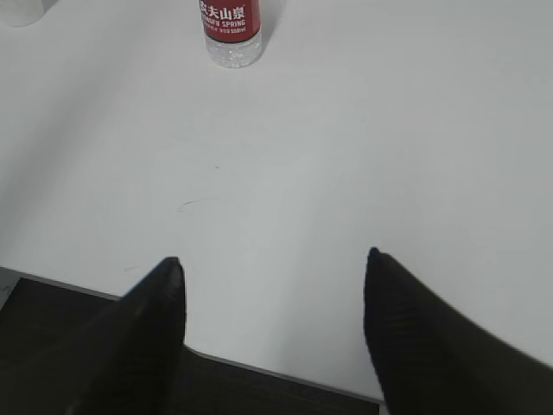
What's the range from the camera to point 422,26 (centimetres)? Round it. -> ~51 cm
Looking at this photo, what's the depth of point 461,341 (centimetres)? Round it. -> ~8 cm
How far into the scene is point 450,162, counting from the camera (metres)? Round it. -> ~0.40 m
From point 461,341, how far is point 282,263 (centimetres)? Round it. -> ~27 cm
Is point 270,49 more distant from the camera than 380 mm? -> Yes
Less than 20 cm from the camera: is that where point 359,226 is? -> No
